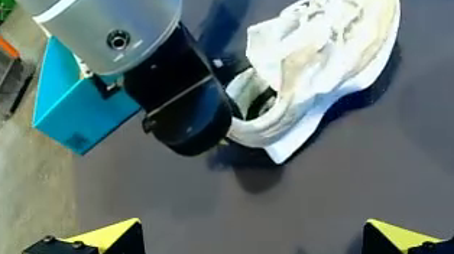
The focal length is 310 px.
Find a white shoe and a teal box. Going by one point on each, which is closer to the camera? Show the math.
White shoe: at (323, 51), depth ~ 32.9 cm
Teal box: at (73, 113), depth ~ 51.5 cm
Depths: 32.9 < 51.5
Closer to the camera: white shoe
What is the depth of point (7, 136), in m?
2.717
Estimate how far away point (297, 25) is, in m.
0.349
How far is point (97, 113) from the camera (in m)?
0.543
